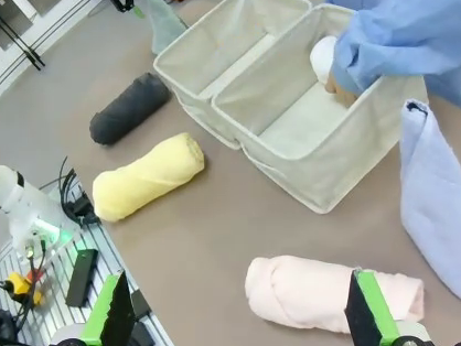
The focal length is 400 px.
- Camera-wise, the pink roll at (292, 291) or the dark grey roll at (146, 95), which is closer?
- the pink roll
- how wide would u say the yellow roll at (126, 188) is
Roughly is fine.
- approx. 8 cm
